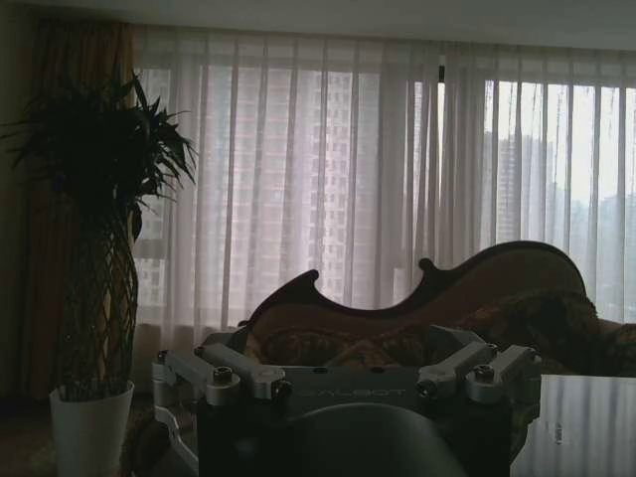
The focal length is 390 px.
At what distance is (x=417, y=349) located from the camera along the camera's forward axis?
1.64 metres

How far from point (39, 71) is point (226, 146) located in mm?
1122

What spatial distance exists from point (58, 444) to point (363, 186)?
1990 mm

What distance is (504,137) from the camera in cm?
251.7

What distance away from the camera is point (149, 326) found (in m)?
2.43

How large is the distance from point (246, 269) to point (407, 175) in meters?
1.17

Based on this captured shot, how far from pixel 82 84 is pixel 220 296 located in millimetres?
1442

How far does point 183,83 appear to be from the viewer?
95.82 inches

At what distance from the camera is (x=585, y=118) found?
2519 millimetres

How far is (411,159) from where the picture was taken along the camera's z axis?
2473 millimetres

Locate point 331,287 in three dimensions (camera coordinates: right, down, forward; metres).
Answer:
(0.081, 0.277, 2.439)

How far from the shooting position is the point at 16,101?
7.045 ft

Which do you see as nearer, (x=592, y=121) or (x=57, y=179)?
(x=57, y=179)

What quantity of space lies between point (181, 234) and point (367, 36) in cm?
164.7

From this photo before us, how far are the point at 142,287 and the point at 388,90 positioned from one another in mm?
1978

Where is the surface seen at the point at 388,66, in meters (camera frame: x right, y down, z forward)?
(0.443, -1.125, 2.473)

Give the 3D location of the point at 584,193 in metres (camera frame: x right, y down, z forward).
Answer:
(1.727, -0.323, 2.507)

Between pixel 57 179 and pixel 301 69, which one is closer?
pixel 57 179

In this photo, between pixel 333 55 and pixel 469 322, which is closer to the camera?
pixel 469 322

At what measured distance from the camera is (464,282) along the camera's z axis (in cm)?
186.7

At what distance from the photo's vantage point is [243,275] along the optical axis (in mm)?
2421
